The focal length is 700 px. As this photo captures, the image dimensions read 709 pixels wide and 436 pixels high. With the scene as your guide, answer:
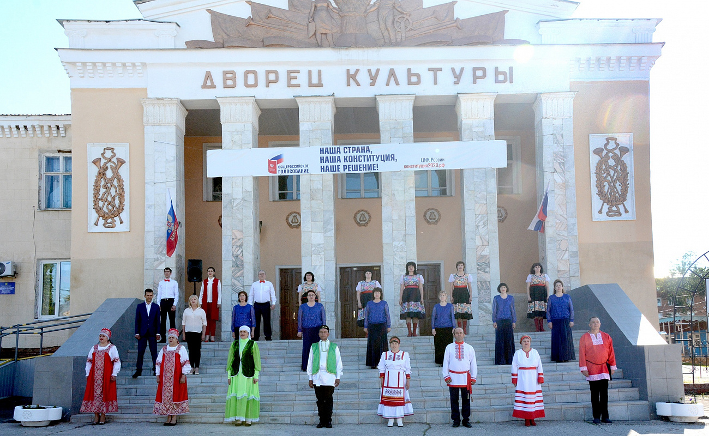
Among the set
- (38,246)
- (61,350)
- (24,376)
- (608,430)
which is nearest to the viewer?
(608,430)

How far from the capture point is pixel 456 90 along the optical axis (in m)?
15.9

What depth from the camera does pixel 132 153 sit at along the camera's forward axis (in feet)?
51.6

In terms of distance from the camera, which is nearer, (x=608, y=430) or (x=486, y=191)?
(x=608, y=430)

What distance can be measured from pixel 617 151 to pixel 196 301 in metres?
9.98

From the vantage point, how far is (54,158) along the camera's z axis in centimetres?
1947

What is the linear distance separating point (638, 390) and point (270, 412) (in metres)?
5.80

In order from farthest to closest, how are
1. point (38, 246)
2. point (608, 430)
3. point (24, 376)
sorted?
point (38, 246)
point (24, 376)
point (608, 430)

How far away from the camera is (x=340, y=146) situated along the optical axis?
1488 centimetres

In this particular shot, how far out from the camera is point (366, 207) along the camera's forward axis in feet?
63.4

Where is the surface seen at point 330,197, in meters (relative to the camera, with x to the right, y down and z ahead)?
(-0.53, -0.46, 15.63)

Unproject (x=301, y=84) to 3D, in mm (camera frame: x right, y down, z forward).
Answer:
(-1211, -3049, 15844)

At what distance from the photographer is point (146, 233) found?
15.5 m

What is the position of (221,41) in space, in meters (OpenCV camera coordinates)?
(-3.04, -4.02, 15.87)

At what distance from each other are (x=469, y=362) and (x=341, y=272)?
9.30m

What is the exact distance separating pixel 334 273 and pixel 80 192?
6002 mm

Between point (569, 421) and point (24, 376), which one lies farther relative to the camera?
point (24, 376)

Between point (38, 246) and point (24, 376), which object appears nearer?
point (24, 376)

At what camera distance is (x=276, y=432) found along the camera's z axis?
9.62 meters

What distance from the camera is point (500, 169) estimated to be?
19266 mm

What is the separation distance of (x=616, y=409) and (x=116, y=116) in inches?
471

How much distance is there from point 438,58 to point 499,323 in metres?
6.62

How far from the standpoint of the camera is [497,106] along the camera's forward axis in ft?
56.1
